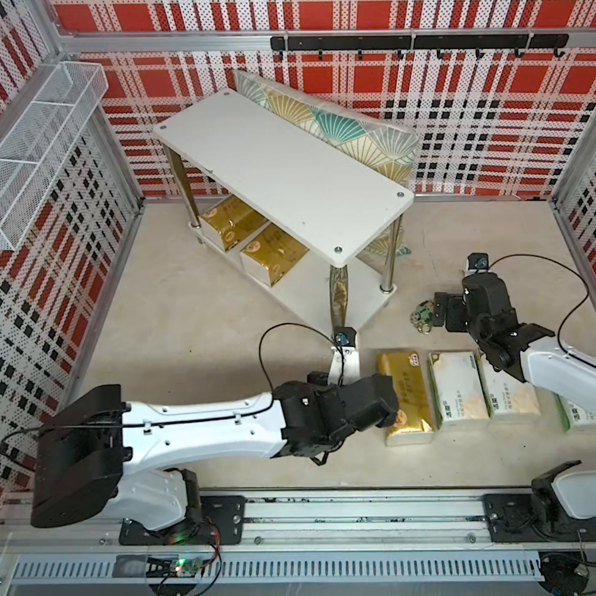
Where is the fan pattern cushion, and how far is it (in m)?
(393, 154), 0.811 m
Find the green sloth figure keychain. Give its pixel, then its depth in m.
(423, 318), 0.981 m
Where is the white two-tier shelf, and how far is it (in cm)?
(308, 225), 71.7 cm
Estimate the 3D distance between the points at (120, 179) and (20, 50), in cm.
39.3
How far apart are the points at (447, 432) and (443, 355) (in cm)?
14.0
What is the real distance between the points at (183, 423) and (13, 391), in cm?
54.9
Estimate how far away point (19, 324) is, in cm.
81.7
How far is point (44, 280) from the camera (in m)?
0.89
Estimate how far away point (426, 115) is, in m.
1.10
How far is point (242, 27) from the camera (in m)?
0.91
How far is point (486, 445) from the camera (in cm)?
82.9
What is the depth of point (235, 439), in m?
0.49
